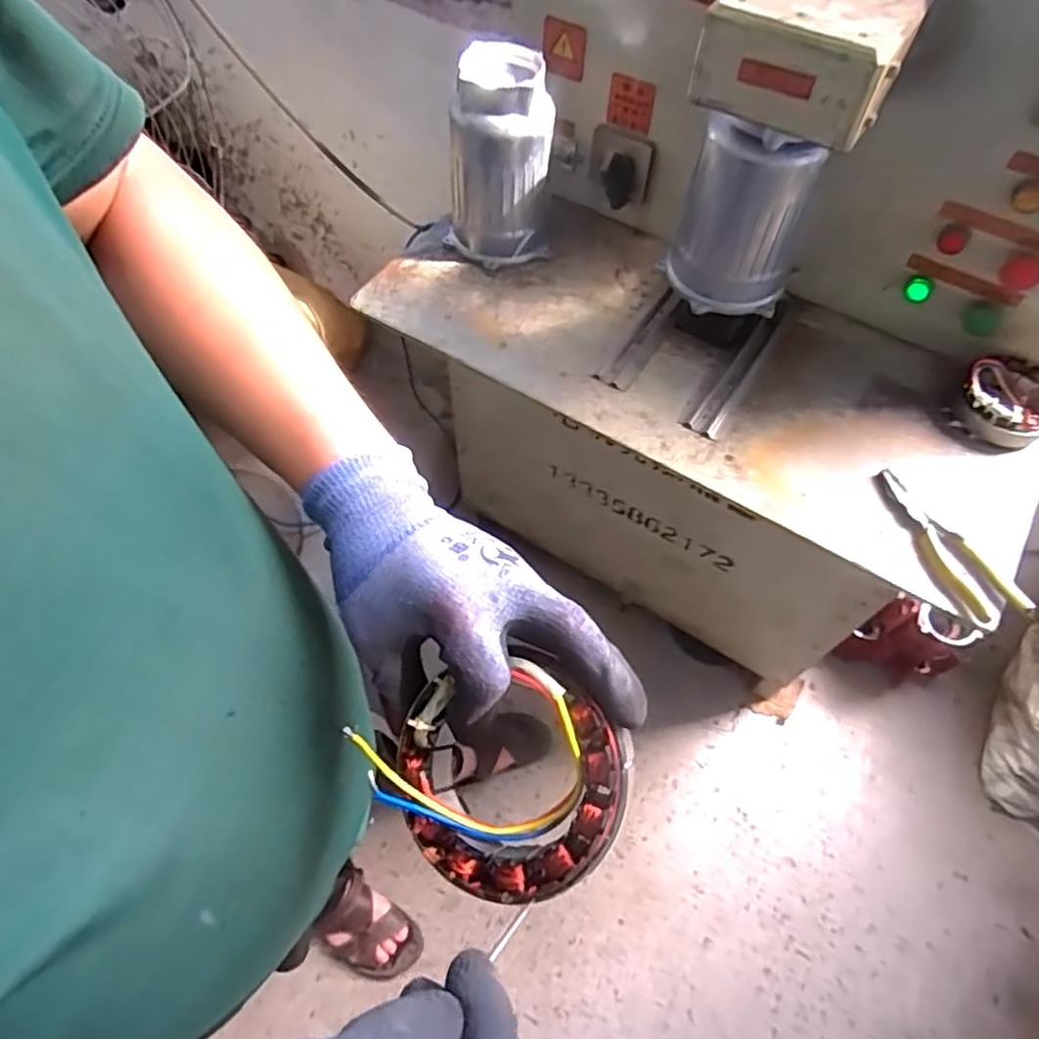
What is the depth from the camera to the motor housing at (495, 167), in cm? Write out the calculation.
Opposite edges: (501, 41), (501, 264)
Physical size parallel to the image plane ~ 29.4 cm
Size in pixels = 264 - 41 = 223 px
Focal length ~ 670 px
Depth = focal length * physical size / size in pixels = 670 * 29.4 / 223 = 88.3 cm
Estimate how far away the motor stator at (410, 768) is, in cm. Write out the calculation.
Opposite edges: (421, 855), (631, 733)
Physical size parallel to the image plane ~ 11.8 cm
Size in pixels = sqrt((631 - 421)**2 + (855 - 733)**2) = 243 px
Depth = focal length * physical size / size in pixels = 670 * 11.8 / 243 = 32.5 cm
